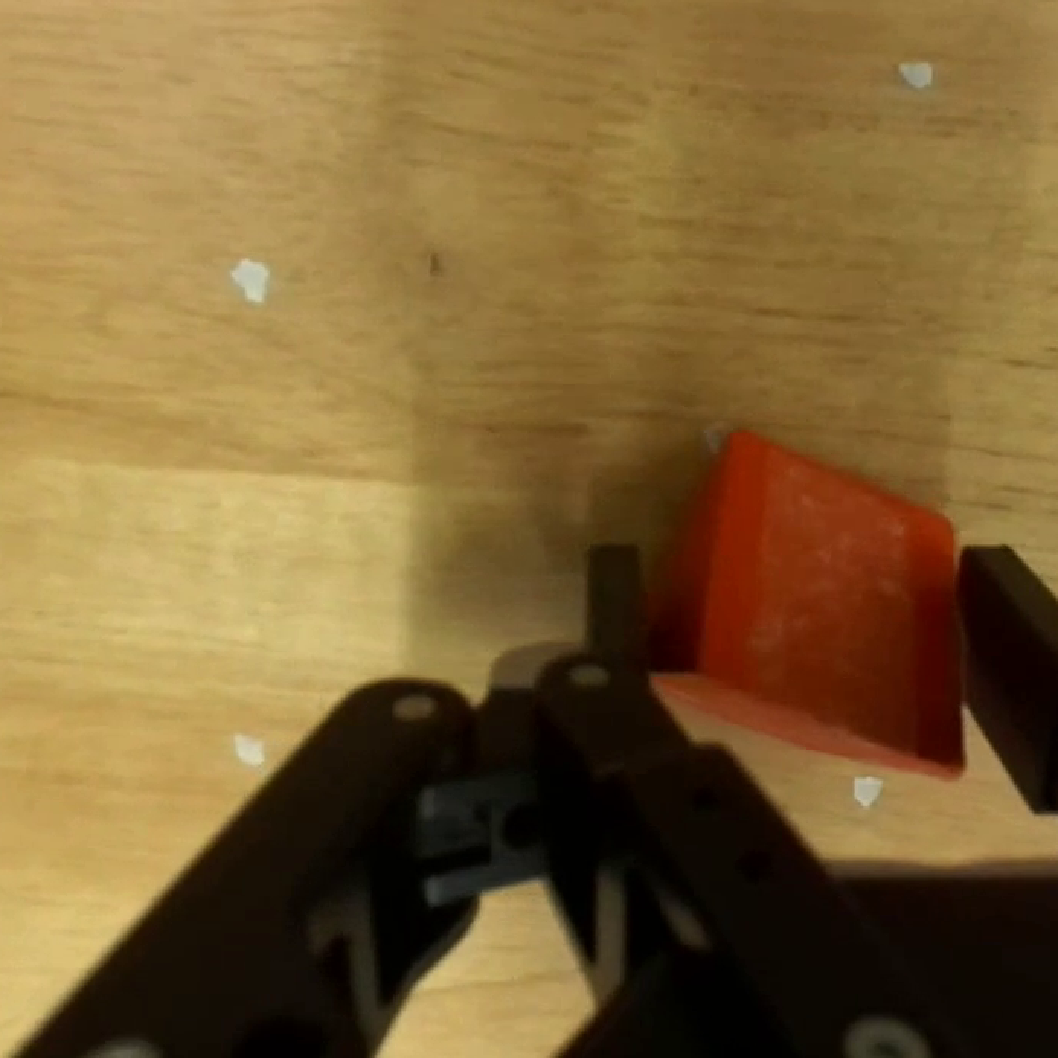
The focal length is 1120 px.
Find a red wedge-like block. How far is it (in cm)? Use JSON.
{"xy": [840, 602], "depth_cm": 15.9}
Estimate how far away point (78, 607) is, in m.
0.173
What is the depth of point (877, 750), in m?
0.155
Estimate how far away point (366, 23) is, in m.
0.147
